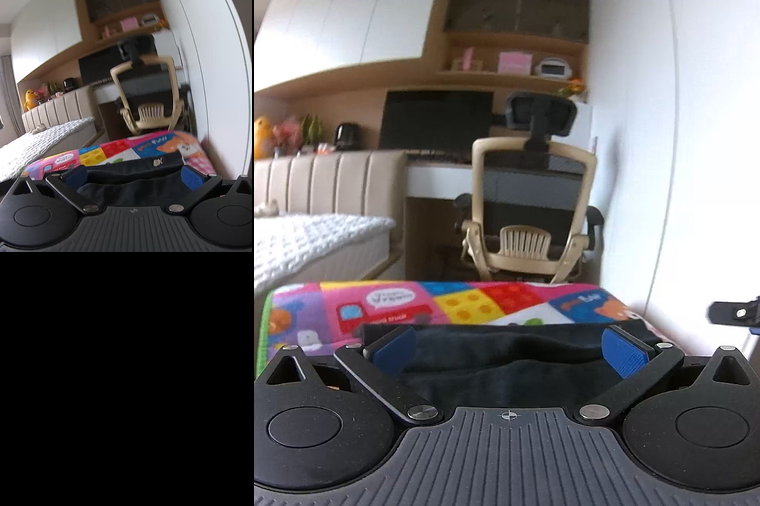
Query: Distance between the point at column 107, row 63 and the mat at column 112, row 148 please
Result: Roughly 141 cm
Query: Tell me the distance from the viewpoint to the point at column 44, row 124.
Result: Roughly 161 cm
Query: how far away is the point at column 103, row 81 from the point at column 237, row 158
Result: Roughly 169 cm
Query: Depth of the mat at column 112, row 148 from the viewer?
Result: Roughly 54 cm
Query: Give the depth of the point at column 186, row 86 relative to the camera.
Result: Roughly 98 cm
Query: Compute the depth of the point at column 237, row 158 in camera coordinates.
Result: Roughly 25 cm
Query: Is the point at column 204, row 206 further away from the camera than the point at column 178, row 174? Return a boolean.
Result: False
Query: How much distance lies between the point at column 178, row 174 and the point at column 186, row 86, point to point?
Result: Roughly 85 cm
